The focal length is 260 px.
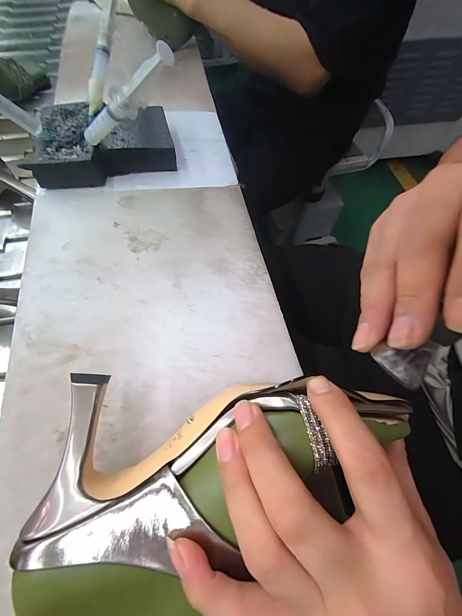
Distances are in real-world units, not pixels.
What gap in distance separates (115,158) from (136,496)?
348mm

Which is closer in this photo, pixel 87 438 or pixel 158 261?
pixel 87 438

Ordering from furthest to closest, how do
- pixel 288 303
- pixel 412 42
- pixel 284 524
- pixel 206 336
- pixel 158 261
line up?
pixel 412 42 → pixel 288 303 → pixel 158 261 → pixel 206 336 → pixel 284 524

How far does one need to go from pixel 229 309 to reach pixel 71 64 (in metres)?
0.599

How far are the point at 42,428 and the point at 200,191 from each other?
29.2 cm

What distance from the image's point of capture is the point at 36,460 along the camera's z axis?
19.9 cm

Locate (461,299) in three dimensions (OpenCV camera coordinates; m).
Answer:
(0.100, -0.004, 0.115)

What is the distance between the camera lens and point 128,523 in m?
0.137

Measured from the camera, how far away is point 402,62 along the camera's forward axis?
1.038 m

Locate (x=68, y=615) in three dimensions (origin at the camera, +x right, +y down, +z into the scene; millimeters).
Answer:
(-82, 156, 133)

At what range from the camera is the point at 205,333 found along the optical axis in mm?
249

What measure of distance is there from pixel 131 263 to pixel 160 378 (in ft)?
0.420

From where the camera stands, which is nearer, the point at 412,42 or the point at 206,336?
the point at 206,336

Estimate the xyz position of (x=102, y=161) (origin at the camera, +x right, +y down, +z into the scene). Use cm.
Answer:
(-15.4, -17.7, 31.7)

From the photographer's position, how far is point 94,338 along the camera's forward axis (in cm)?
24.2

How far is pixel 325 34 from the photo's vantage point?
0.434m

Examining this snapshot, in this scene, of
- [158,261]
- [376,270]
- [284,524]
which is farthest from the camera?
[158,261]

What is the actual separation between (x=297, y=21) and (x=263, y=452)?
0.619 meters

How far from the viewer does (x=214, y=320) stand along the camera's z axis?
0.833 ft

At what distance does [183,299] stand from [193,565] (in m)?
0.192

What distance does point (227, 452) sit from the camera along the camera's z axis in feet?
0.454

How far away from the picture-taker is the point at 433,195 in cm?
13.9

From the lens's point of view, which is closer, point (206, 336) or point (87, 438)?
point (87, 438)
